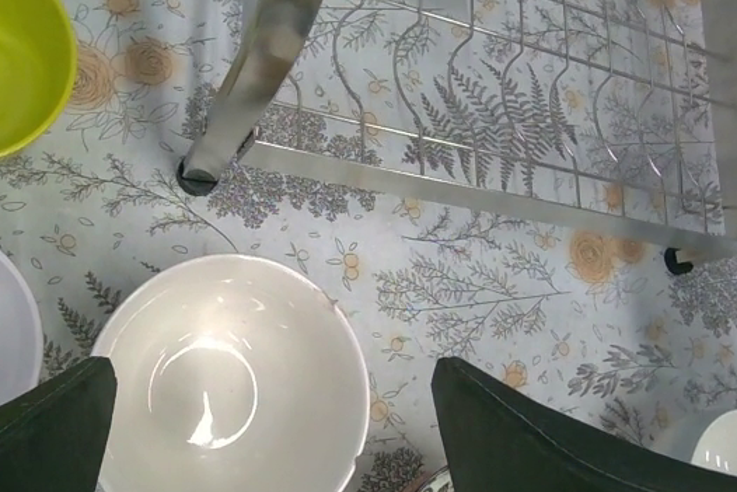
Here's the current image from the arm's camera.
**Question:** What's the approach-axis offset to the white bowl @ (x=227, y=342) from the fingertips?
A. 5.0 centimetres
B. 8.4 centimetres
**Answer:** B

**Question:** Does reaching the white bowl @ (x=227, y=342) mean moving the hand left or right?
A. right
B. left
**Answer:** B

